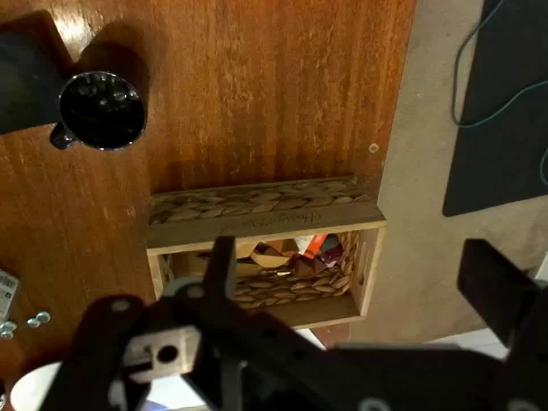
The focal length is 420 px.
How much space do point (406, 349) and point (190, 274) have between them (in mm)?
603

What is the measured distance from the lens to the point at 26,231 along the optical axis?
570mm

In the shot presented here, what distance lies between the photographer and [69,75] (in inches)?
14.96

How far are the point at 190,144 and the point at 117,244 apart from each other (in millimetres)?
196

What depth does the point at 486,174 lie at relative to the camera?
1.866m

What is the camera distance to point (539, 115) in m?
1.727

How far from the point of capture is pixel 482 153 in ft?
5.881

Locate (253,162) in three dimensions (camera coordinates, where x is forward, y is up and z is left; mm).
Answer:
(582, 60, 29)

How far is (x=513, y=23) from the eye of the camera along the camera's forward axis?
57.27 inches

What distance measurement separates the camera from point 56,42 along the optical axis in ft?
1.452

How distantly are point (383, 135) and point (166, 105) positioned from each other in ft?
0.991

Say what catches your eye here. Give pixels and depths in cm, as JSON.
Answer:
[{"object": "crate", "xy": [270, 225], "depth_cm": 54.2}]

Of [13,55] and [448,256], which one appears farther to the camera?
[448,256]

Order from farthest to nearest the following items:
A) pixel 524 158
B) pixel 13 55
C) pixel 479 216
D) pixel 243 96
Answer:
pixel 479 216, pixel 524 158, pixel 243 96, pixel 13 55

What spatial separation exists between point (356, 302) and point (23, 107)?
0.535 m

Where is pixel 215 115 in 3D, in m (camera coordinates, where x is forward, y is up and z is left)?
(0.528, 0.114, 0.074)

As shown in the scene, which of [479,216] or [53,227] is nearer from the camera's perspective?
[53,227]

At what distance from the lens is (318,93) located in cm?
54.1
